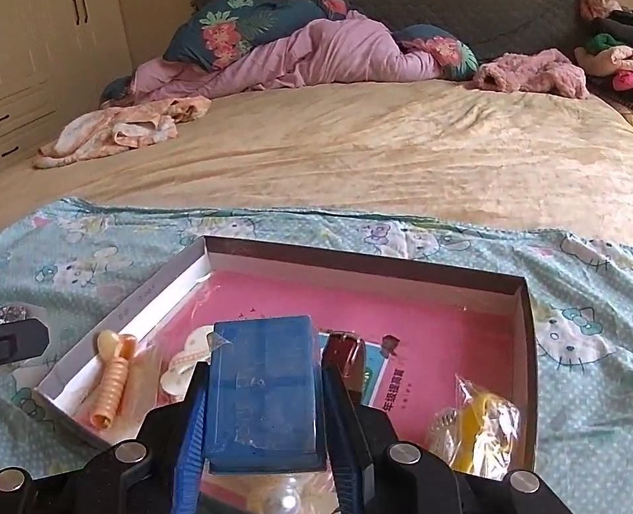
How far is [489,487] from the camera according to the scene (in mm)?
68

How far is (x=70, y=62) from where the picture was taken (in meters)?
2.03

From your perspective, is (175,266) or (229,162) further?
(229,162)

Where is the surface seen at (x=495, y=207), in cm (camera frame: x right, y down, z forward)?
(23.1, -6.5, 48.7)

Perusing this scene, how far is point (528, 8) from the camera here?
1.44 meters

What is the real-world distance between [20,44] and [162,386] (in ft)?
8.14

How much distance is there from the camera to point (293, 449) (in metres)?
0.09

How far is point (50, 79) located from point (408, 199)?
2439mm

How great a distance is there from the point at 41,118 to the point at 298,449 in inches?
102.64

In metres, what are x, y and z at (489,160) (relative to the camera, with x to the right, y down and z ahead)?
(0.293, -0.162, 0.629)

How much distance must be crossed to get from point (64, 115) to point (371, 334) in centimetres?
258.6

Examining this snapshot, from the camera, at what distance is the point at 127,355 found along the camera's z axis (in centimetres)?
27.7

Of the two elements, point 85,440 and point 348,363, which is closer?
point 348,363

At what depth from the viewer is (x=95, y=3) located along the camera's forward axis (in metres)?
2.07

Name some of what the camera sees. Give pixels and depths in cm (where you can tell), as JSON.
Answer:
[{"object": "purple quilt", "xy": [309, 51], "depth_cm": 135.2}, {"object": "blue plastic case", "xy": [263, 392], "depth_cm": 9.8}, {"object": "orange spiral hair tie", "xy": [111, 389]}]

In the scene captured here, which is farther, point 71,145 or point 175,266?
point 71,145

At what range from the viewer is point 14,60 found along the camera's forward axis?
1631mm

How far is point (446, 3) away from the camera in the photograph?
1570mm
